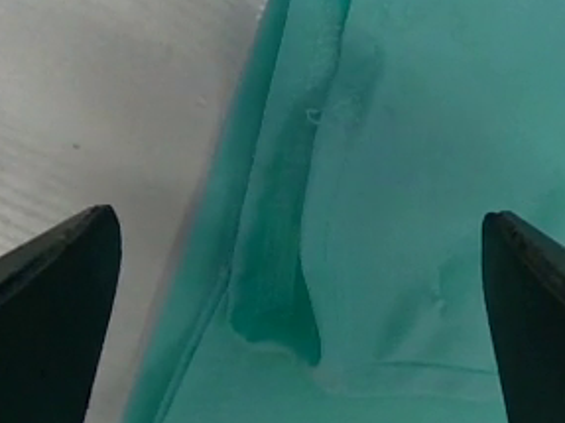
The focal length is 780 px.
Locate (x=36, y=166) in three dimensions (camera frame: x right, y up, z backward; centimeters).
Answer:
(-6.5, 1.2, -20.8)

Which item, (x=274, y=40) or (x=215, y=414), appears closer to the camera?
(x=274, y=40)

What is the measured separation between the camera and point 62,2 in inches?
7.80

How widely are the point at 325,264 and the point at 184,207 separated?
0.042 m

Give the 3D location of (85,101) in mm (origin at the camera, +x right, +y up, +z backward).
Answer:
(-52, 29, -205)

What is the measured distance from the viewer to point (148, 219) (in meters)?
0.215

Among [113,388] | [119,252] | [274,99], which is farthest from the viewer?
[113,388]

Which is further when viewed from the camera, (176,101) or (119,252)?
(176,101)

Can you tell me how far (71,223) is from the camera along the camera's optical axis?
0.137m

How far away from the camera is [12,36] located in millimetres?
199

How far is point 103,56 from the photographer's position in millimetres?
203

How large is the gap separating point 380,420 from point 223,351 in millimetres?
54

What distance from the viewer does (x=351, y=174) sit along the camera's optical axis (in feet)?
0.711

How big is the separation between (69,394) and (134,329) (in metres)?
0.096

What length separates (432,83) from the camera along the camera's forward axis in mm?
212

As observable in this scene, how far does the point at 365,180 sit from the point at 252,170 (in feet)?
0.108

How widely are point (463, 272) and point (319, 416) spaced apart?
2.36 inches

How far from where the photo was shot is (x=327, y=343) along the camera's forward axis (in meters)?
0.219

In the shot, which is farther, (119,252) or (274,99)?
(274,99)

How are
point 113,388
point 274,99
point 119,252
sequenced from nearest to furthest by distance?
1. point 119,252
2. point 274,99
3. point 113,388

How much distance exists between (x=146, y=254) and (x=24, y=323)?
11.0cm

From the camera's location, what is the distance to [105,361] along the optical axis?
223 millimetres

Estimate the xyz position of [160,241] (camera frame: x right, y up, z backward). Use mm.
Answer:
(-34, -8, -217)
